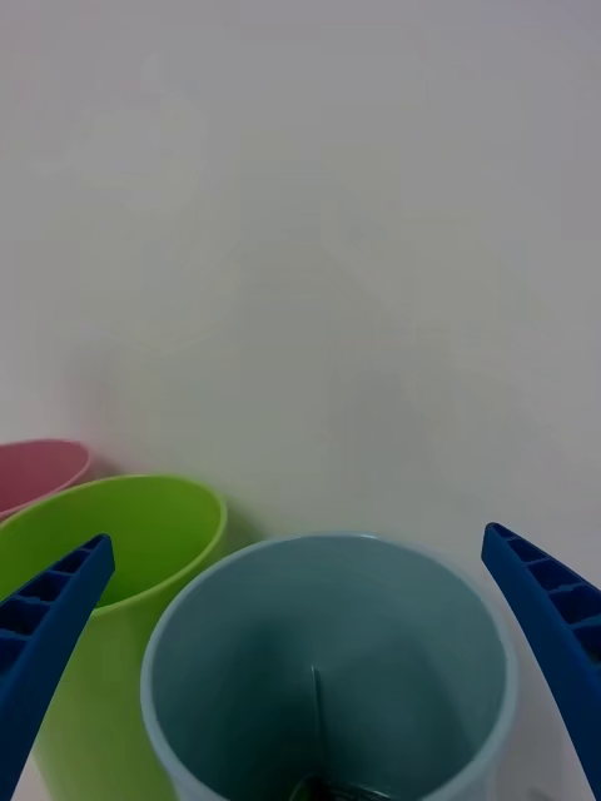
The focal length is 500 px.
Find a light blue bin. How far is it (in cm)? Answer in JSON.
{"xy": [324, 651], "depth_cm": 31.1}
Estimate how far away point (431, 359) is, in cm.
25.9
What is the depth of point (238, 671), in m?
0.288
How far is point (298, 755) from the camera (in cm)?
32.8
